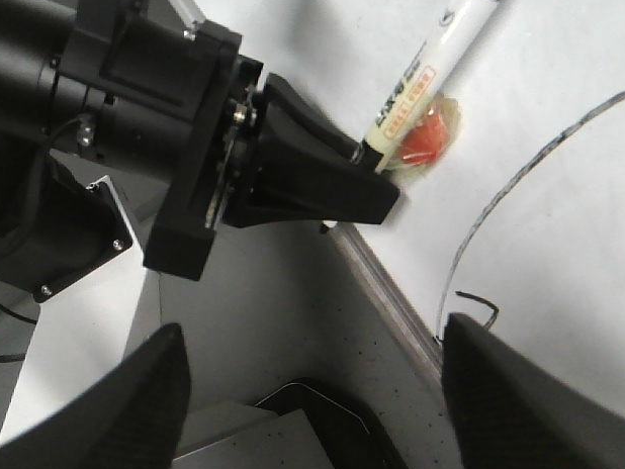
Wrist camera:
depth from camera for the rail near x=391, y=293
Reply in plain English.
25.3 cm.
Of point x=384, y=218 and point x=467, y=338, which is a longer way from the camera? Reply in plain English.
Point x=384, y=218, it's more distant.
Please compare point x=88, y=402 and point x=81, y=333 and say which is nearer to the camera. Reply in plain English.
Closer: point x=88, y=402
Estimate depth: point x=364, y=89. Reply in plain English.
Roughly 25.1 cm from the viewpoint.
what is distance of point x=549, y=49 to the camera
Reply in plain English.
Roughly 17.8 cm.
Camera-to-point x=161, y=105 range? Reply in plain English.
Roughly 18.2 cm from the viewpoint.
